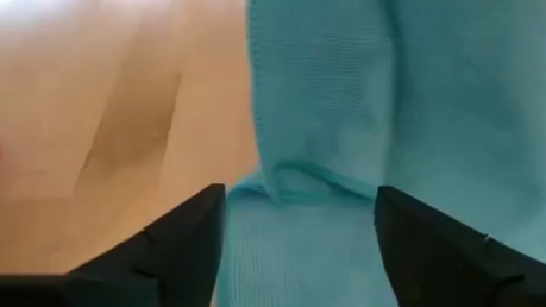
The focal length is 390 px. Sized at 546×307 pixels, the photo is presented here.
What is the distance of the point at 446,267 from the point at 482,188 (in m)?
0.136

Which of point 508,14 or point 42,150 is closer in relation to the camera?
point 508,14

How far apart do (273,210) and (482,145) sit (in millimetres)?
104

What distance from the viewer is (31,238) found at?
0.622 ft

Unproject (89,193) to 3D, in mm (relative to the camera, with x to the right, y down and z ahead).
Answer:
(-98, 21, 205)

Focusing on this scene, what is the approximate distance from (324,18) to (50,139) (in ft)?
0.598

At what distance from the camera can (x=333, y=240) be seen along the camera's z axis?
0.178m

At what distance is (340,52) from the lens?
6.45 inches

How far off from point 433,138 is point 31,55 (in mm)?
300

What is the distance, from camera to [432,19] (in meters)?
0.157

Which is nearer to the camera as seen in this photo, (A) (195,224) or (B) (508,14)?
(A) (195,224)

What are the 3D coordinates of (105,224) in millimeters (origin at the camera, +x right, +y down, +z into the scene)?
(-84, 35, 192)

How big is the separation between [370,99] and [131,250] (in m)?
0.133

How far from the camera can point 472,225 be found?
0.177 metres

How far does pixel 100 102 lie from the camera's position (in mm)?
254

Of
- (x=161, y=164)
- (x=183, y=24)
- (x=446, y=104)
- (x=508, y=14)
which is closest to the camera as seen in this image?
(x=508, y=14)

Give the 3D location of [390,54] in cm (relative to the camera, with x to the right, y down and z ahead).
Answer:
(5.2, -4.4, 16.9)

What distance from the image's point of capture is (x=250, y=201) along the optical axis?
19.5 centimetres

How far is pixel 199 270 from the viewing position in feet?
0.254

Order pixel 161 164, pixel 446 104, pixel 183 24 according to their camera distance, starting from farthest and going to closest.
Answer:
pixel 183 24 > pixel 161 164 > pixel 446 104

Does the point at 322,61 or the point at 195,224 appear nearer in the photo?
the point at 195,224

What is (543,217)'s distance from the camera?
0.178 meters

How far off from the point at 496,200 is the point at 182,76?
20.3cm
